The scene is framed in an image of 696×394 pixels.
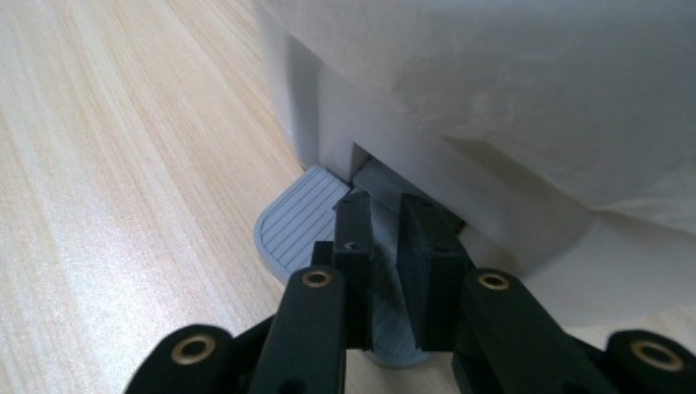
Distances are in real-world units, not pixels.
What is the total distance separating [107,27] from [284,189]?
0.127m

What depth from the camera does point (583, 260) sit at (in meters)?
0.068

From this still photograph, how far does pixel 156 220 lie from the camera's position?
12.3cm

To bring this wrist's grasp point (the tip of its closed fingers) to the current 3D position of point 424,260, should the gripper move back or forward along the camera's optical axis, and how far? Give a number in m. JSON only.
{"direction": "back", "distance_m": 0.041}

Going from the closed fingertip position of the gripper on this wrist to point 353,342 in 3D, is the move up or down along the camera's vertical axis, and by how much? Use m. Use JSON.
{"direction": "down", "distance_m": 0.023}

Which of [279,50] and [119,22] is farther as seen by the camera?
[119,22]

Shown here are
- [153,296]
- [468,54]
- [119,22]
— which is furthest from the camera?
[119,22]

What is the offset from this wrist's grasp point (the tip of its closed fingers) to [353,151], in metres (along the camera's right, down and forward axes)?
(-0.007, -0.020, -0.004)

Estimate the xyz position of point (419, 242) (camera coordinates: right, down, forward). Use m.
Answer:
(0.015, 0.010, 0.076)

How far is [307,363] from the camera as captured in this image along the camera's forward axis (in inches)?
1.87

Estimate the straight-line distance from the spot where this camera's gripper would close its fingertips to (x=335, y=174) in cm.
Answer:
2.3

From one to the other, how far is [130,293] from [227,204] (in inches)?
1.60

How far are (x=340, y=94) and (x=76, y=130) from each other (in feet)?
0.378

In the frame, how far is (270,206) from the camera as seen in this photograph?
0.385 feet

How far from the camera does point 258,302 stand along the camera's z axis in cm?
11.2

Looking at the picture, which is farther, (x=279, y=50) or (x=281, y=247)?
(x=281, y=247)

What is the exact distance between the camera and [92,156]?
0.134 m

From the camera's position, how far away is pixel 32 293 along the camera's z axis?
107 millimetres

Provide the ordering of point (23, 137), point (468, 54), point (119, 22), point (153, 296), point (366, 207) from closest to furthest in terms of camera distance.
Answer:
point (468, 54) < point (366, 207) < point (153, 296) < point (23, 137) < point (119, 22)

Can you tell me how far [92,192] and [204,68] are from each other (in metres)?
0.073

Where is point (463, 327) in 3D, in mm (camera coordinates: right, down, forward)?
(22, 25, 68)

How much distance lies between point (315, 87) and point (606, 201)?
2.82 inches

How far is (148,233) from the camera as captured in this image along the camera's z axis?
0.394 feet

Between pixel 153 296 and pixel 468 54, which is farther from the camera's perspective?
pixel 153 296

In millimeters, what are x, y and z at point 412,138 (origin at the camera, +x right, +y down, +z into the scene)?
(15, -14, 84)

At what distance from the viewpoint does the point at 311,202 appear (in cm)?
11.9

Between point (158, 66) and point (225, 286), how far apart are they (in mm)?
110
